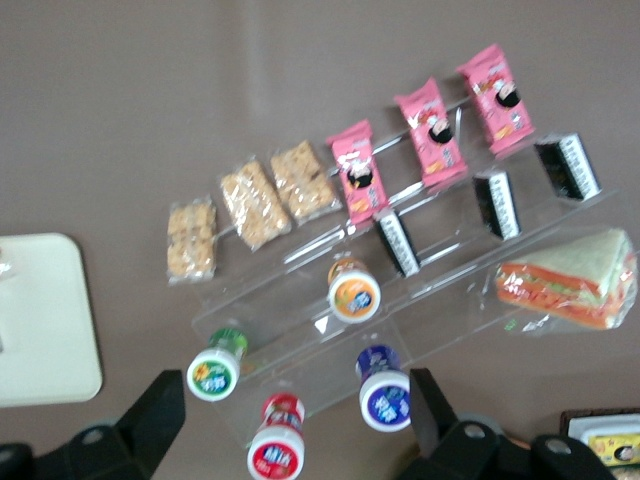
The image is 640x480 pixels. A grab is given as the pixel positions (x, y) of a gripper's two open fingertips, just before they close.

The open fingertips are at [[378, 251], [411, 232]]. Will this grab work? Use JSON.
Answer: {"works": true}

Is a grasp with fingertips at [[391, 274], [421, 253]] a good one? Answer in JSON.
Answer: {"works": true}

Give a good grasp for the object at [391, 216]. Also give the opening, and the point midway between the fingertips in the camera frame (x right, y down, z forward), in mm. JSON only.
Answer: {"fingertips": [[374, 249], [414, 231]], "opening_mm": 52, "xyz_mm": [83, 0, 457]}

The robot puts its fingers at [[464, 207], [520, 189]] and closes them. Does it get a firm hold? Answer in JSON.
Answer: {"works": true}

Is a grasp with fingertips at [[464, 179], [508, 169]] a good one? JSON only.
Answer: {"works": true}

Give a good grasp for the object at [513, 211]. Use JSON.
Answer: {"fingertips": [[465, 213], [523, 197]]}

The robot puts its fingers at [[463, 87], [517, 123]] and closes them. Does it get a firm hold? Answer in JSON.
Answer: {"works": false, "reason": "too_narrow"}

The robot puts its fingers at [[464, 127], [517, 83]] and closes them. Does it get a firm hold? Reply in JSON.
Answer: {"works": true}

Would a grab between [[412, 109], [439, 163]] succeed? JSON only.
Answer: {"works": false, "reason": "too_narrow"}

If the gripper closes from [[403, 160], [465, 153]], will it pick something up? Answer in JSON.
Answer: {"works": false, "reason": "blocked"}

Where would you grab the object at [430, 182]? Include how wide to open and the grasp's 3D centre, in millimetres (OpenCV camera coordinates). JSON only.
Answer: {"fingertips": [[398, 148], [454, 125]], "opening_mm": 80, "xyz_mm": [136, -139, 514]}

